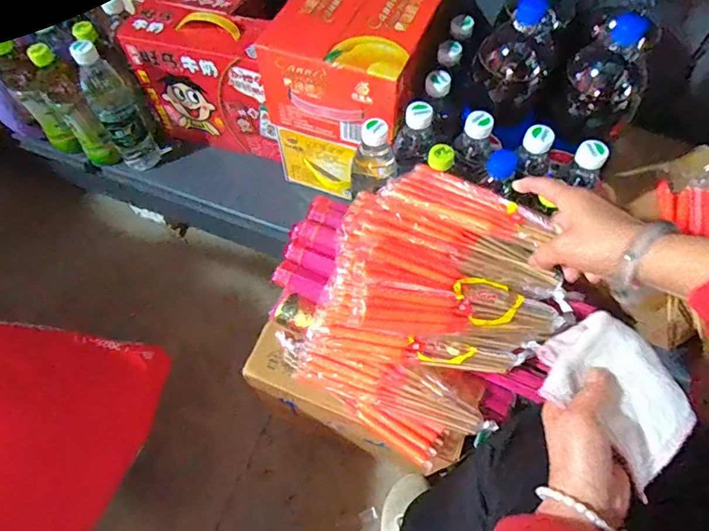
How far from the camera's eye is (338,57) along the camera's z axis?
58.3 cm

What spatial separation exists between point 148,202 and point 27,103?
0.295m

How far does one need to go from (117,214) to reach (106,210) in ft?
0.102

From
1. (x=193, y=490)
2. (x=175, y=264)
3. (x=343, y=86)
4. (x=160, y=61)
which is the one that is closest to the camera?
(x=343, y=86)

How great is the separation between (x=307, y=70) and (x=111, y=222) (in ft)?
2.428

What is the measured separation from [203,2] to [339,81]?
35.5cm

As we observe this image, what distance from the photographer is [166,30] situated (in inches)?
28.87

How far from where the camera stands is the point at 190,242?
1.068m

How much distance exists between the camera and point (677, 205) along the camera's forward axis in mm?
604

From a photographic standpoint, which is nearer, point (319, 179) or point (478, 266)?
point (478, 266)

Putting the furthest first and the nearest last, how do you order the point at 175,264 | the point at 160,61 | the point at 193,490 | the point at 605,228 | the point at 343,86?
the point at 175,264, the point at 193,490, the point at 160,61, the point at 343,86, the point at 605,228

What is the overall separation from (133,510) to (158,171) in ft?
1.981

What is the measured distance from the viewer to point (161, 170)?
89.3cm

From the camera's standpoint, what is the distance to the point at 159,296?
108.0 centimetres

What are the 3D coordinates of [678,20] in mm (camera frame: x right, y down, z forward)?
(426, -321, 611)

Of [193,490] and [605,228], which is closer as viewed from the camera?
[605,228]

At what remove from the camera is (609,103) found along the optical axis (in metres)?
0.553

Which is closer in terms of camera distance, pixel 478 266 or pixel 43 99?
pixel 478 266

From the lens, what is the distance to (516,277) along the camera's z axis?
53.4 centimetres

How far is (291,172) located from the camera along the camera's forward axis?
2.612 feet

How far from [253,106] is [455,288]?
461 millimetres

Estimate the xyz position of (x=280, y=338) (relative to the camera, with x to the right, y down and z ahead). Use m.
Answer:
(-0.102, 0.101, 0.642)

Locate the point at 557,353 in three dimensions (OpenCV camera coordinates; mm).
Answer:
(184, 80, 421)
